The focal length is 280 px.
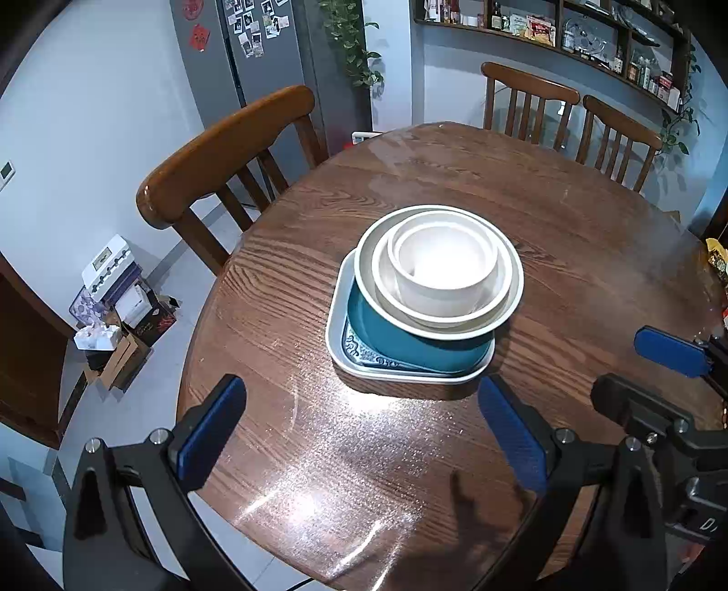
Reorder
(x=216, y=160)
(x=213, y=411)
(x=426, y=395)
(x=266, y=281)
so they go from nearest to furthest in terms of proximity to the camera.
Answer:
(x=213, y=411) < (x=426, y=395) < (x=266, y=281) < (x=216, y=160)

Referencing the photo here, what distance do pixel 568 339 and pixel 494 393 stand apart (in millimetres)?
204

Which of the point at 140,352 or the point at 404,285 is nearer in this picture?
the point at 404,285

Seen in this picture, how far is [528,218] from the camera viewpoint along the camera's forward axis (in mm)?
329

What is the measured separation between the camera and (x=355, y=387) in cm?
22.5

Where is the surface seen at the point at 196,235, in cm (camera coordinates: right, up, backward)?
(-23.0, 8.5, -32.6)

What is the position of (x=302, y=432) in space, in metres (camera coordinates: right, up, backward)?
(-0.051, -0.110, -0.205)

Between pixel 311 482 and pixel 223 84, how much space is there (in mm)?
1463

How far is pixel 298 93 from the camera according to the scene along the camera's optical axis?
43.5 centimetres

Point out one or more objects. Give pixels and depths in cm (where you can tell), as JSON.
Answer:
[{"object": "pale square plate", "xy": [336, 333], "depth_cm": 22.6}, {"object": "grey fridge", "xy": [255, 59]}, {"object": "round wooden table", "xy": [569, 255], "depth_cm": 28.6}, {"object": "small appliance", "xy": [108, 265]}, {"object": "teal dish", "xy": [409, 348], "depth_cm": 21.2}, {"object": "wooden chair", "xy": [228, 149], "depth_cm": 36.1}]

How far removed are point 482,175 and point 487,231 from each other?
0.265m

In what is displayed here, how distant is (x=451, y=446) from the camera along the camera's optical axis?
0.619 feet

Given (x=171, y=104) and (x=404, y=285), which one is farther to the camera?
(x=171, y=104)

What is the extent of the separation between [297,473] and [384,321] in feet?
0.470

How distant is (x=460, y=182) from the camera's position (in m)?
0.385

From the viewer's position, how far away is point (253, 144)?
0.407 meters

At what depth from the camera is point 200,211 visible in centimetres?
143.4

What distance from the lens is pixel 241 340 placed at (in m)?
0.255
